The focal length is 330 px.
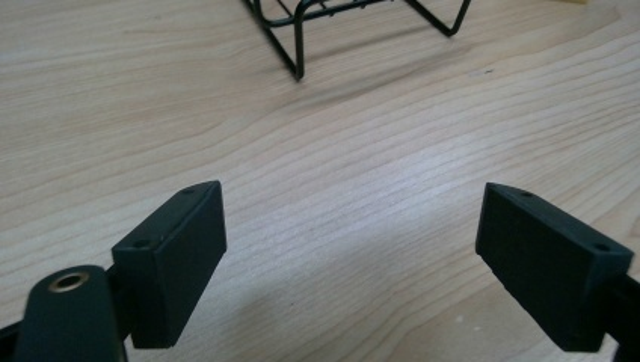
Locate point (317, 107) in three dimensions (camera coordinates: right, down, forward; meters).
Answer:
(-0.001, -0.038, 0.171)

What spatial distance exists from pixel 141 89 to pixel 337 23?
0.126 meters

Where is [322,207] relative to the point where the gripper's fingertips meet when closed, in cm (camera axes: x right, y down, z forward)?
(-0.9, 0.4, 2.7)

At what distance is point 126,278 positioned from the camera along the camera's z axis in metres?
0.063

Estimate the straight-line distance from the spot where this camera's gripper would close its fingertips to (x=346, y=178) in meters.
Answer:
0.036

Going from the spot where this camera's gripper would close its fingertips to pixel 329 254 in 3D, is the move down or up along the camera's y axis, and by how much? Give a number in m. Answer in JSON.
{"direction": "down", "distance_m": 0.021}

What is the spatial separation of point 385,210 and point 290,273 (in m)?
0.048

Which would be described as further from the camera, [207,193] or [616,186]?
[616,186]

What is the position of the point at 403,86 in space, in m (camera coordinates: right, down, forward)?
(0.047, -0.053, 0.183)

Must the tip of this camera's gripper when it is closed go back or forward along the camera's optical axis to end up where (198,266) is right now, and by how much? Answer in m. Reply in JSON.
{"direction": "back", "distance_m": 0.036}

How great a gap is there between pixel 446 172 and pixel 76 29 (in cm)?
23.0

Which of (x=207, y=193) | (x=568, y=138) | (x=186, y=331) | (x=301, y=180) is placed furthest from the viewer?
(x=568, y=138)

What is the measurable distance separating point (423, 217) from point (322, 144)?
58 mm

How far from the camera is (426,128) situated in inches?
6.55

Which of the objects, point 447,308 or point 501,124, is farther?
point 501,124

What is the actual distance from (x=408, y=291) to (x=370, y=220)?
0.103 ft

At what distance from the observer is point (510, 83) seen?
18.8cm

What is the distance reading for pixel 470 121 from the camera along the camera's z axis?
171mm

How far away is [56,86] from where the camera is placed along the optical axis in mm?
172

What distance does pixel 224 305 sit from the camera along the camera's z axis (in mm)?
118

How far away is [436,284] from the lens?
4.91 inches

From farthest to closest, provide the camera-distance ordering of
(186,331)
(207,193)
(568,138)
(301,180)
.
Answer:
(568,138) > (301,180) > (186,331) > (207,193)

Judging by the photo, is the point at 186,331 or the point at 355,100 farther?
the point at 355,100

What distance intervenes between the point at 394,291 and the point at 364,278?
0.012 metres

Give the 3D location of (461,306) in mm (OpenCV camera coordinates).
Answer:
(52, 46, 121)

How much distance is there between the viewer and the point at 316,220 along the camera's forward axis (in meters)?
0.137

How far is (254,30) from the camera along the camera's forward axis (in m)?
0.205
